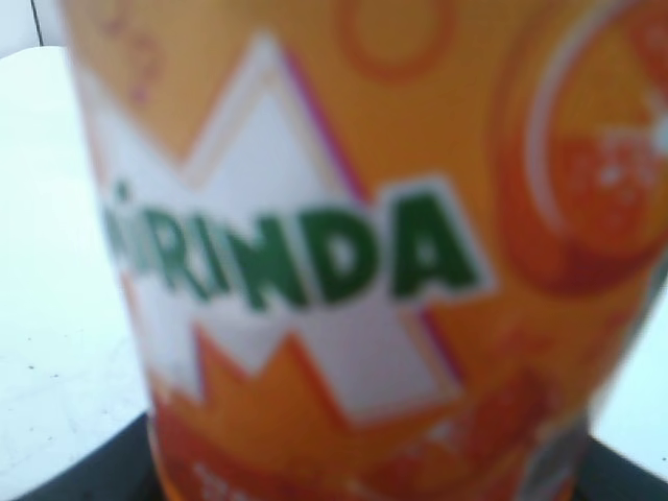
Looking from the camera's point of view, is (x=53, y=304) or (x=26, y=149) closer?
(x=53, y=304)

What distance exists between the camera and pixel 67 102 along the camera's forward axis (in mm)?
464

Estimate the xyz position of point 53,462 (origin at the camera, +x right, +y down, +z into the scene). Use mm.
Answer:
(-97, 79, 179)

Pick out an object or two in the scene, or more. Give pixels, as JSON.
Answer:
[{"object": "blurred label", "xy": [343, 251]}]

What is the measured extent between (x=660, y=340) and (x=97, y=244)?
0.971 ft

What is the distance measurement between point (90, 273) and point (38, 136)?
7.62 inches

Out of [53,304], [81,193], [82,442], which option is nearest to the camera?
[82,442]

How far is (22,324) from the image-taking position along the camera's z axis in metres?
0.235

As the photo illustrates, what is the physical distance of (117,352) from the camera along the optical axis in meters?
0.225

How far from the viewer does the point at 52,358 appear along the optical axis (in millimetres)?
219

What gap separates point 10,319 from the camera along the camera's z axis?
0.776ft

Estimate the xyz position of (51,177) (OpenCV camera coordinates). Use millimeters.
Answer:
(-190, -37, 349)

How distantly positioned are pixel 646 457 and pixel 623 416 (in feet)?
0.058

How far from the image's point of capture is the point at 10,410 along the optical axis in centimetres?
19.6

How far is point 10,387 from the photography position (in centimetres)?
20.5

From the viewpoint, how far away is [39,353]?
221mm

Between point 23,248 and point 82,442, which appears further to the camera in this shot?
point 23,248

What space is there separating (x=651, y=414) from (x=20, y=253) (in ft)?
1.027
